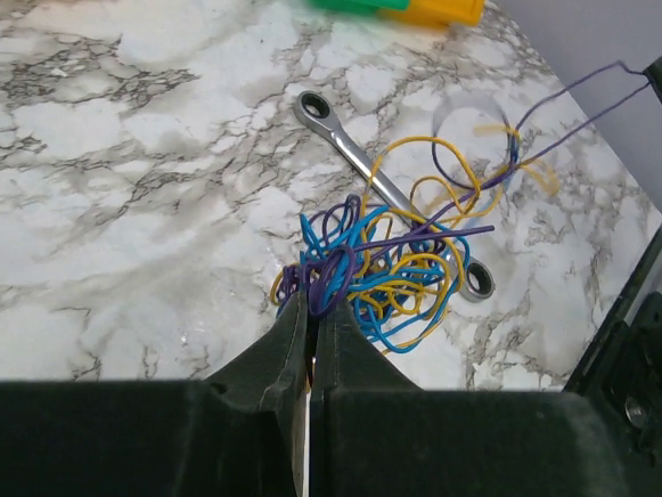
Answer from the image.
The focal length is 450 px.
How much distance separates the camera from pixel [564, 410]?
3.2 cm
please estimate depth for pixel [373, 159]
39.2 cm
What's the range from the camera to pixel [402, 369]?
31.6 cm
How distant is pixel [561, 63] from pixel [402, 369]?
59.3 cm
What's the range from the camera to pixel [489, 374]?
35.3 cm
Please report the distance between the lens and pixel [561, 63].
67.0 cm
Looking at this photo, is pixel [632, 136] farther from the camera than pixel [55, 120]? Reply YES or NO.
YES
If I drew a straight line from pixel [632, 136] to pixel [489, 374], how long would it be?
50.7 cm
